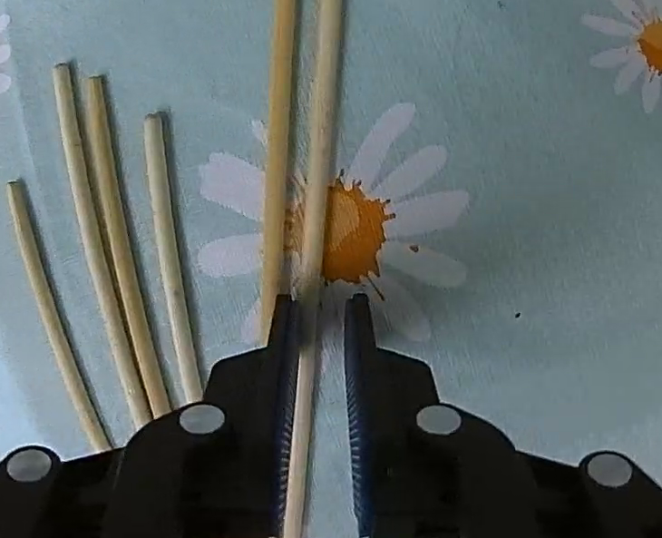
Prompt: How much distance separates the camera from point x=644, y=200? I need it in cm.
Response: About 11.5 cm.

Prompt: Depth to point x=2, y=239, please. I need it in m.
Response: It's 0.149 m away.

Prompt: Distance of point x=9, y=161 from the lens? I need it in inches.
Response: 5.7 in from the camera.

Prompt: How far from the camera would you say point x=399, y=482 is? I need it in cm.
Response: Around 7.5 cm.

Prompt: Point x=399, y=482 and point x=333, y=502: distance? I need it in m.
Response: Straight line: 0.075 m.

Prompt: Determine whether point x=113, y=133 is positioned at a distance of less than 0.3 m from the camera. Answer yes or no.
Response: yes

